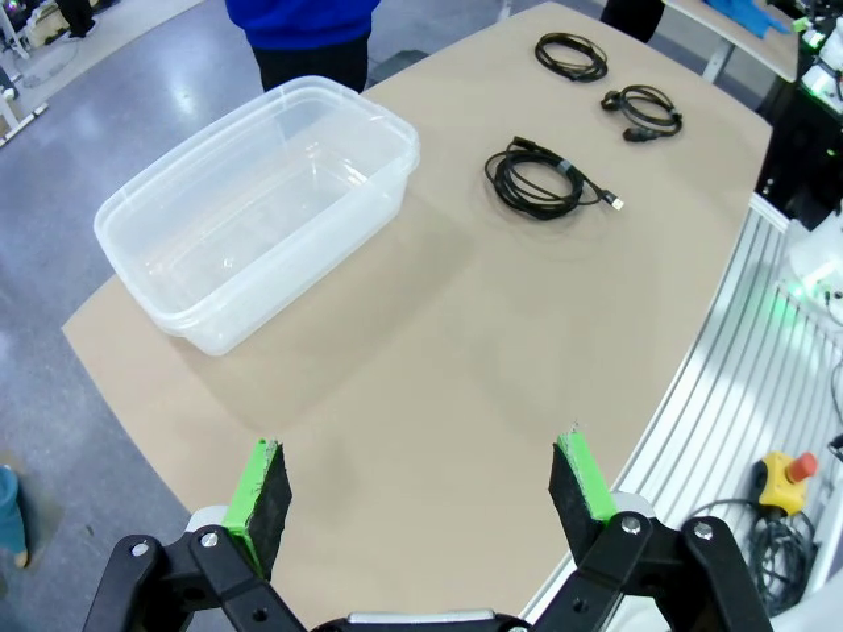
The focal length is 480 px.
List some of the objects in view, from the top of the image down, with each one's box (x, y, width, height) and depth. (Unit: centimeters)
black coiled cable: [535, 33, 72, 50]; 75.8 cm
clear plastic bin: [95, 78, 324, 278]; 54.1 cm
black coiled cable: [601, 84, 81, 58]; 68.8 cm
black coiled cable: [485, 137, 138, 84]; 60.1 cm
black coiled cable: [689, 499, 128, 119]; 51.7 cm

